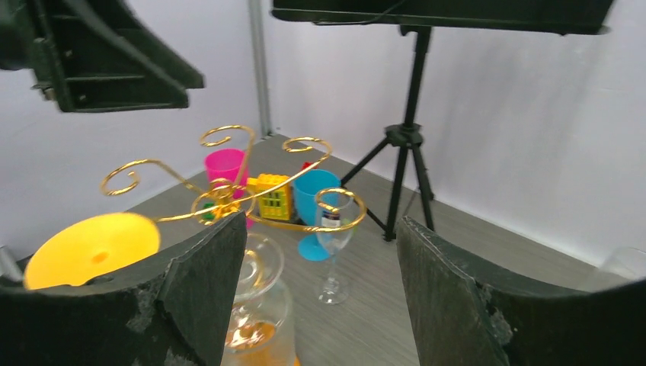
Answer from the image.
Give me the depth of the surface at [307, 124]. No need to be exact.
1.01 m.
how far is it the surface at [89, 142] to the surface at [234, 72]
No need to be exact.
0.42 m.
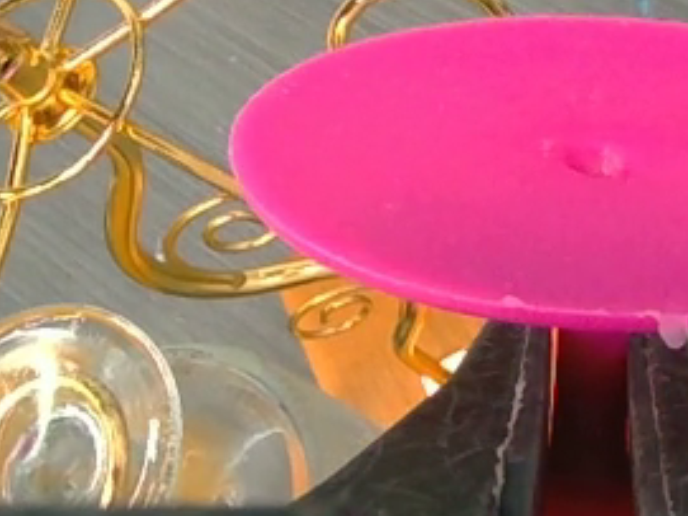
Give me the depth of the surface at [478, 31]. No need to be exact.
0.14 m.
how far is it the surface at [389, 451] to the surface at [389, 237]
No need to be exact.
0.02 m.
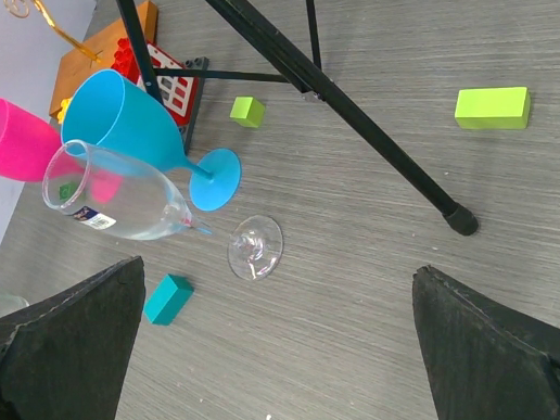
Give me the depth of the surface at [347, 148]. No need to be exact.
0.45 m.
how far is it the surface at [422, 379] to the surface at [347, 148]
No need to be exact.
0.22 m.
